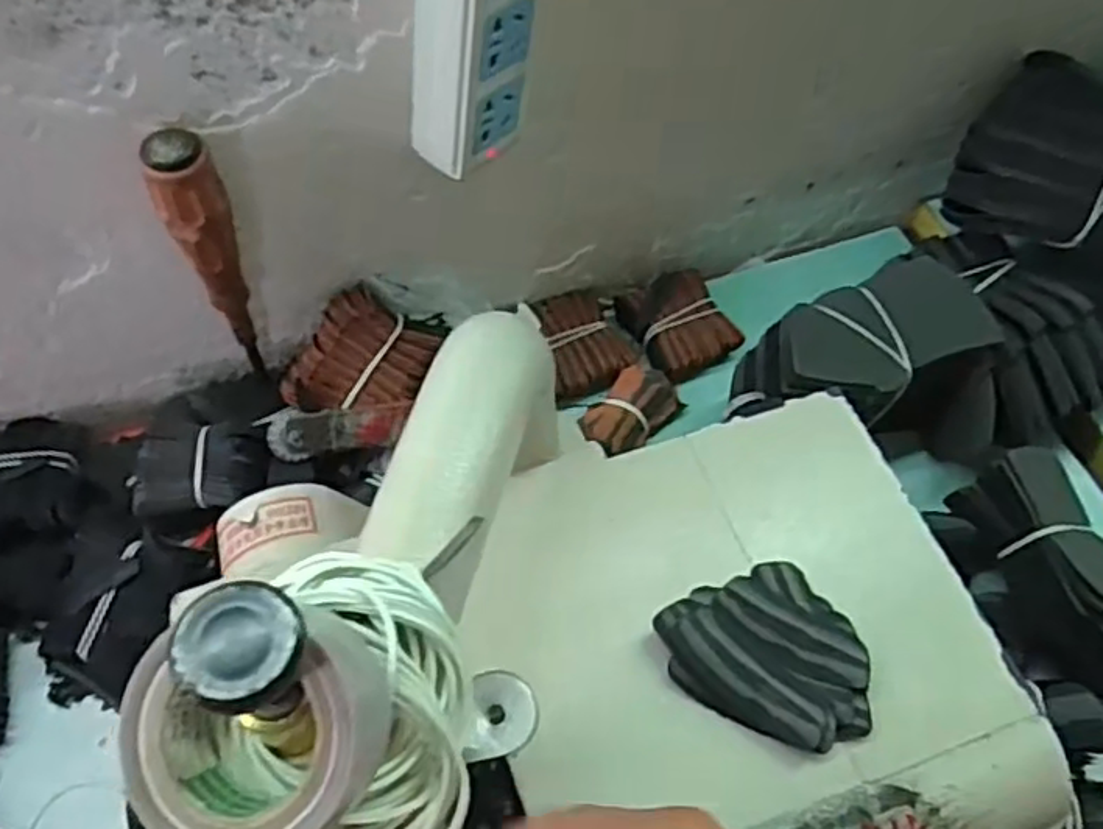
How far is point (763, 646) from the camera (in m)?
0.38
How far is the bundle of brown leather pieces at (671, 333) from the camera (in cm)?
63.2
